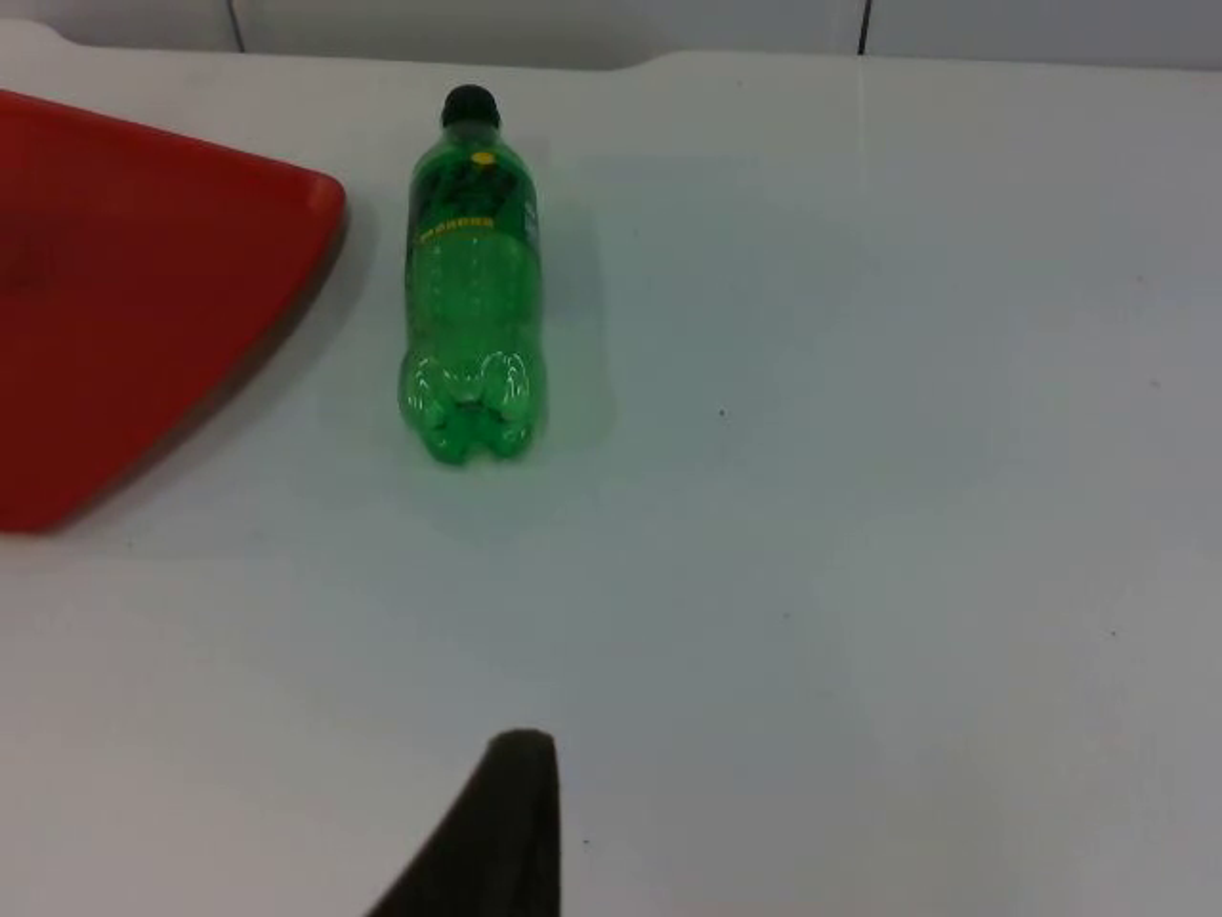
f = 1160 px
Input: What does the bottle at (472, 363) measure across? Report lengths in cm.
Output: 6.0 cm
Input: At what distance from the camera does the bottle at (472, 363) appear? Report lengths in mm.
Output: 478 mm
